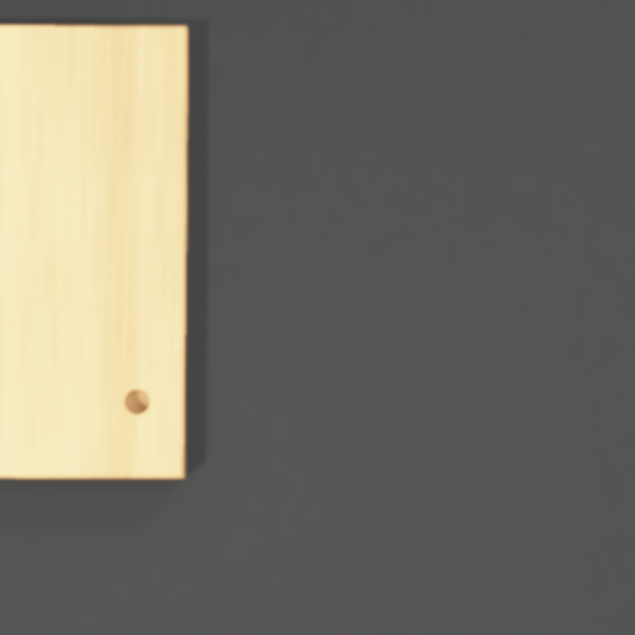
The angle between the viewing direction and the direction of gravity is 8 degrees.
